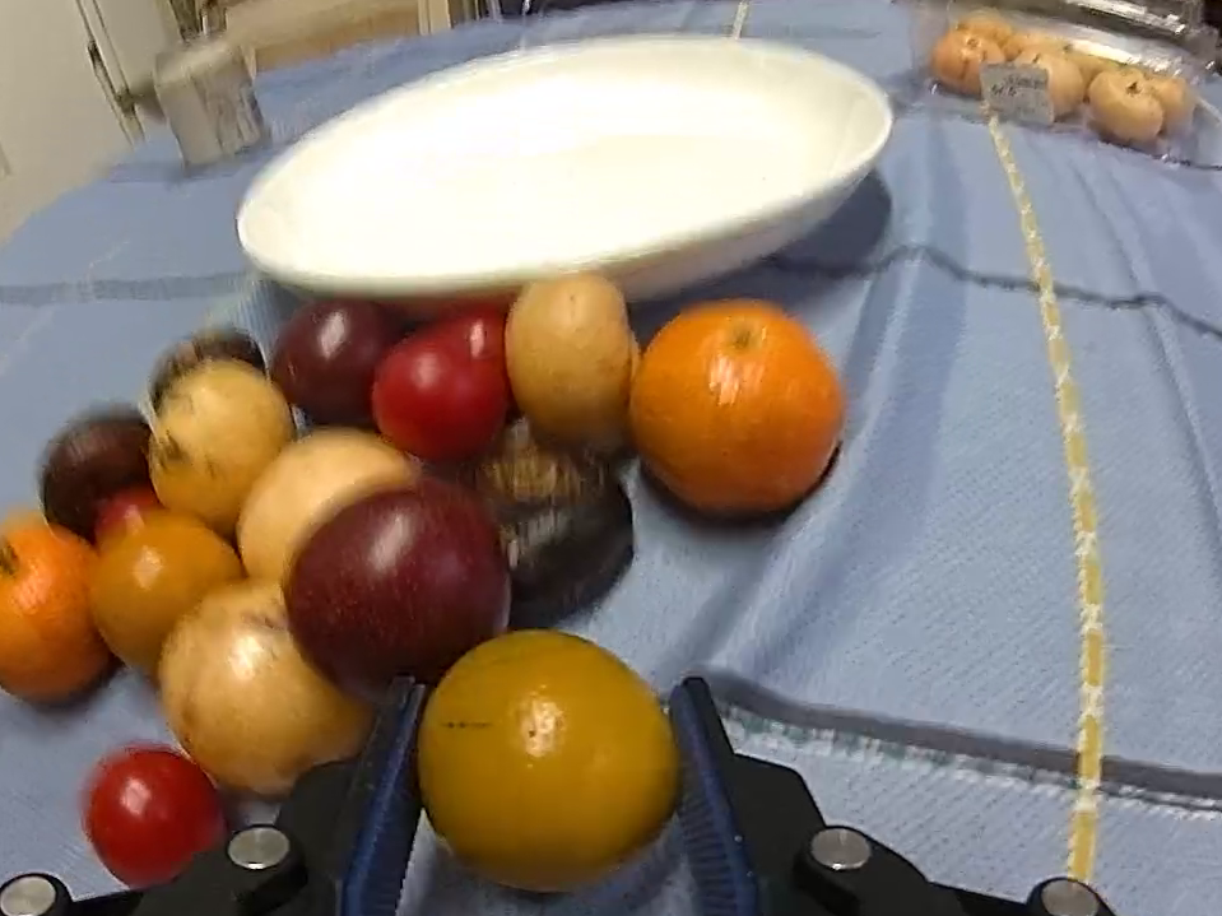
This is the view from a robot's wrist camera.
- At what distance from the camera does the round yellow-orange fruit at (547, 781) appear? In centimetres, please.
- 9.6 centimetres.
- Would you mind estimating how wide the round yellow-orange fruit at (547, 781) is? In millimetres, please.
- 36 millimetres.
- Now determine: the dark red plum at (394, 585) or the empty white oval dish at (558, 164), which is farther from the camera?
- The empty white oval dish.
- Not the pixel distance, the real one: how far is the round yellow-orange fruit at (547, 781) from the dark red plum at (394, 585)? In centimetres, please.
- 4.5 centimetres.
